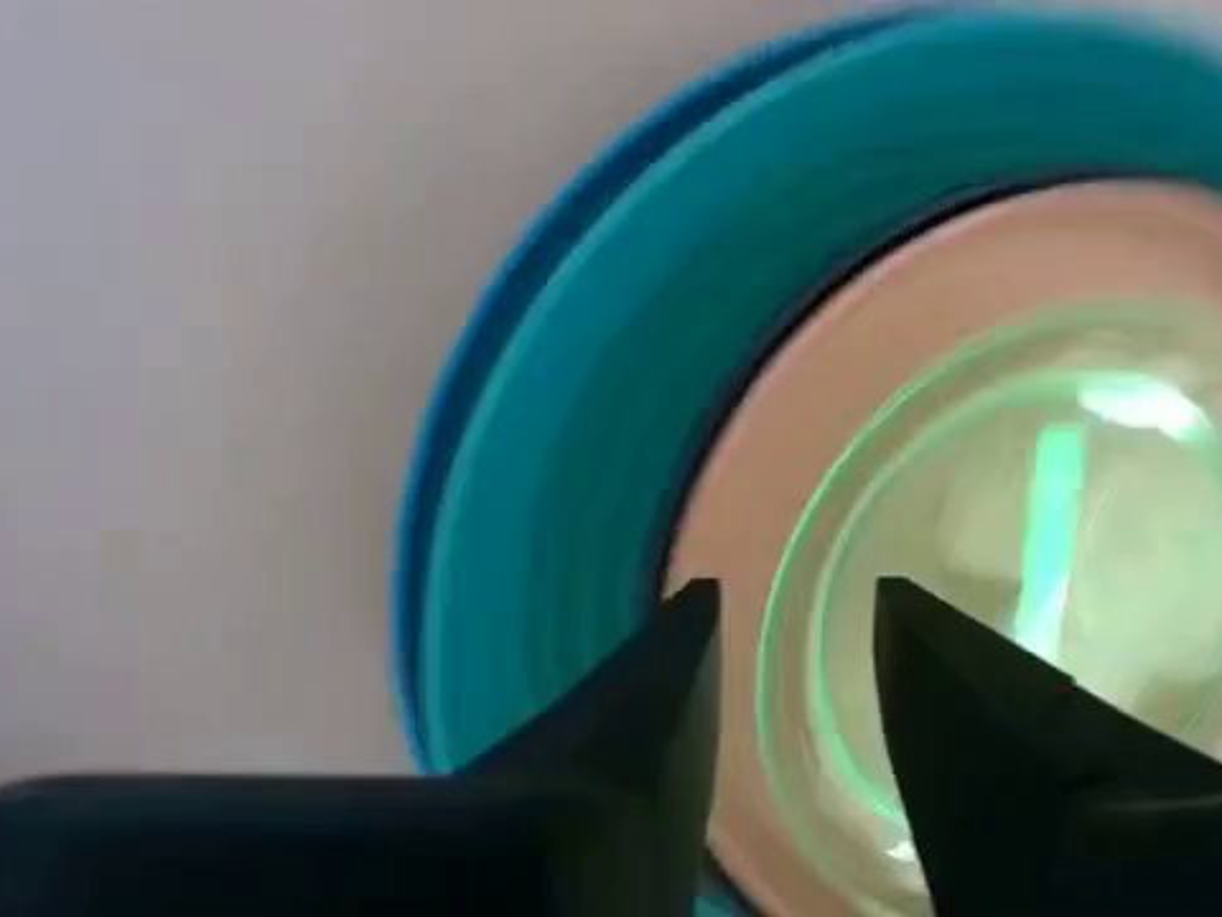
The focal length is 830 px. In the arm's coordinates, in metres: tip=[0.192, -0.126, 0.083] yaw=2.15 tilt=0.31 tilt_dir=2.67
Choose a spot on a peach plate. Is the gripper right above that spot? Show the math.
Peach plate: at (737, 485)
Going straight down, the gripper lands at: (686, 504)
Error right in the picture ~ 0.011 m
Error up in the picture ~ 0.004 m
Picture right, in the arm's axes = (cos(yaw), sin(yaw)) = (cos(2.15), sin(2.15)) = (-0.547, 0.837)
Picture up, in the arm's axes = (-sin(yaw), cos(yaw)) = (-0.837, -0.547)
Move = error right * picture right + error up * picture up = 0.011 * (-0.547, 0.837) + 0.004 * (-0.837, -0.547) = (-0.009, 0.007) m
New position = tip + move = (0.192, -0.126) + (-0.009, 0.007) = (0.183, -0.119) m
Length of the move = sqrt((-0.009)**2 + 0.007**2) = 0.011 m
Lined up (within 0.02 m)? 0.011 < 0.02, so yes
